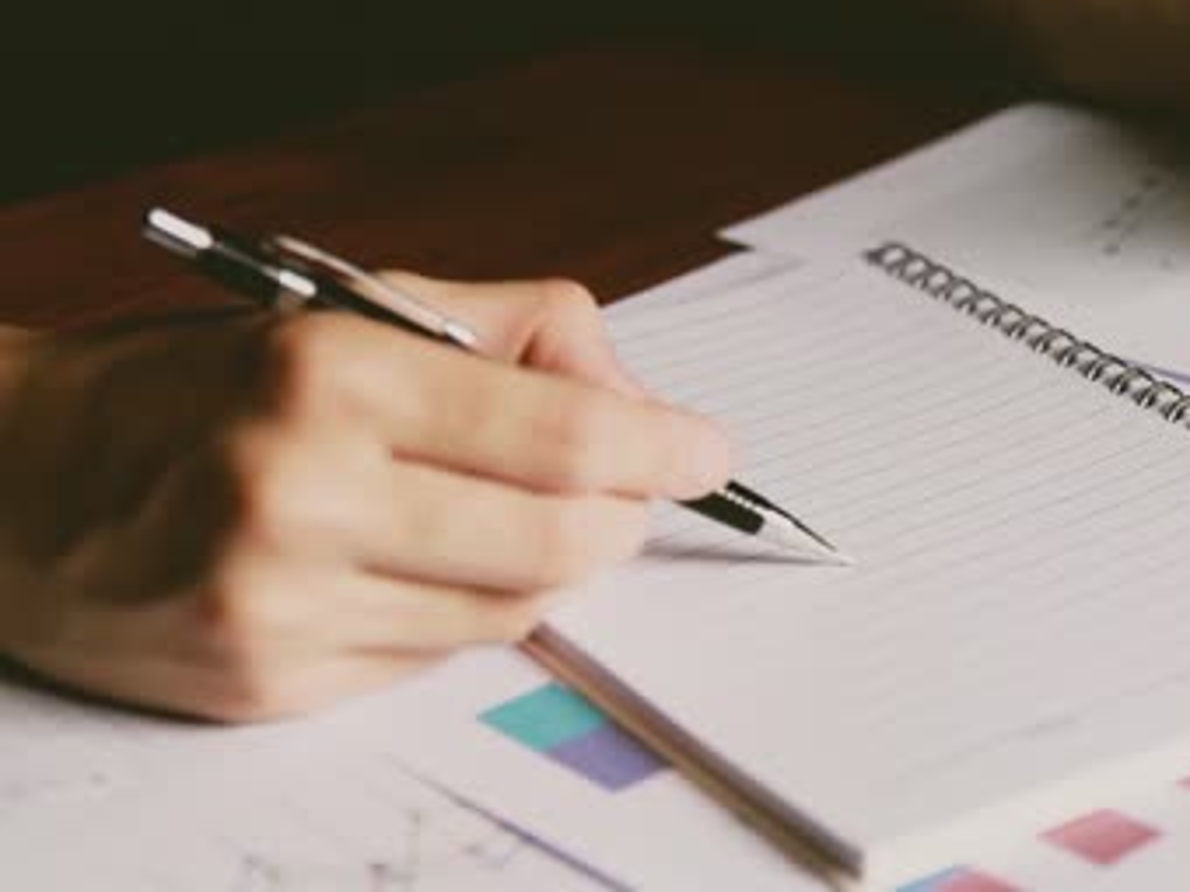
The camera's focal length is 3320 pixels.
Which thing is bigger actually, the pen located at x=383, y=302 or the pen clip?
the pen

